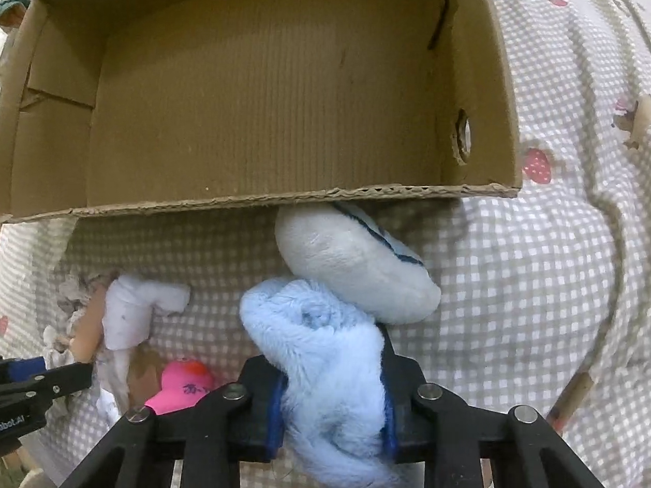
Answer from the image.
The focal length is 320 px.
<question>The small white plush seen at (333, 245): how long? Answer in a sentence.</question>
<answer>The actual length of the small white plush seen at (333, 245) is close to 0.065 meters.</answer>
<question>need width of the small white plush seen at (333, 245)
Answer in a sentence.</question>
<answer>To grasp the small white plush seen at (333, 245), the gripper must open about 0.027 meters.</answer>
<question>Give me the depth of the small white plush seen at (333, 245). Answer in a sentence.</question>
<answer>In camera coordinates, the small white plush seen at (333, 245) has a depth of 0.097 meters.</answer>
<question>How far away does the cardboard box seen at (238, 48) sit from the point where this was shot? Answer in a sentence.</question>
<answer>The picture puts the cardboard box seen at (238, 48) at a depth of 0.162 meters.</answer>
